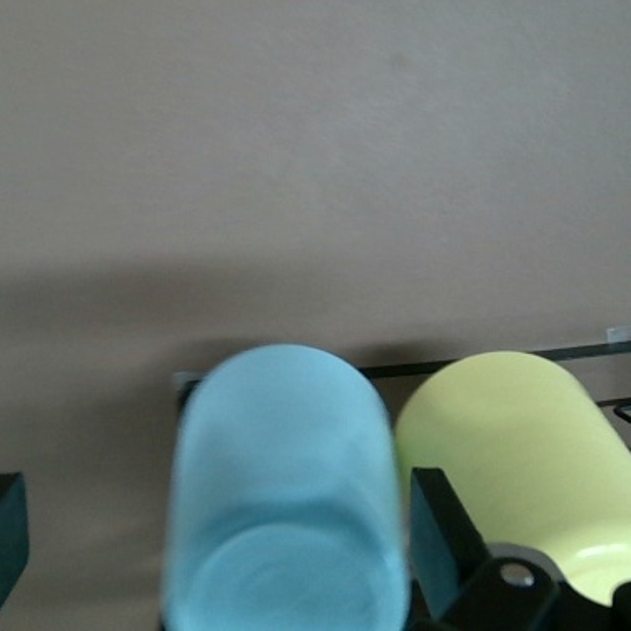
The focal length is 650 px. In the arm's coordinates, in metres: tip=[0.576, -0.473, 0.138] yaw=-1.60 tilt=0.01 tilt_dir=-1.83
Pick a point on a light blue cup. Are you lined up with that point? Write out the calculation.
Light blue cup: at (282, 488)
Where the gripper would land: (223, 465)
Offset right in the picture: about 0.016 m
Offset up in the picture: about -0.002 m
Picture right, in the arm's axes = (cos(yaw), sin(yaw)) = (cos(-1.60), sin(-1.60)) = (-0.029, -1.000)
Picture up, in the arm's axes = (-sin(yaw), cos(yaw)) = (1.000, -0.029)
Move = offset right * picture right + offset up * picture up = 0.016 * (-0.029, -1.000) + (-0.002) * (1.000, -0.029) = (-0.002, -0.016) m
Goal = tip + move = (0.576, -0.473) + (-0.002, -0.016) = (0.574, -0.489) m
Distance to move = sqrt((-0.002)^2 + (-0.016)^2) = 0.016 m
Lined up (within 0.02 m)? 0.016 < 0.02, so yes
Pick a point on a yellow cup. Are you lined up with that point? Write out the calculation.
Yellow cup: at (550, 471)
Where the gripper would land: (223, 465)
Offset right in the picture: about 0.089 m
Offset up in the picture: about -0.004 m
Picture right, in the arm's axes = (cos(yaw), sin(yaw)) = (cos(-1.60), sin(-1.60)) = (-0.029, -1.000)
Picture up, in the arm's axes = (-sin(yaw), cos(yaw)) = (1.000, -0.029)
Move = offset right * picture right + offset up * picture up = 0.089 * (-0.029, -1.000) + (-0.004) * (1.000, -0.029) = (-0.007, -0.089) m
Goal = tip + move = (0.576, -0.473) + (-0.007, -0.089) = (0.569, -0.562) m
Distance to move = sqrt((-0.007)^2 + (-0.089)^2) = 0.089 m
Lined up (within 0.02 m)? 0.089 >= 0.02, so no
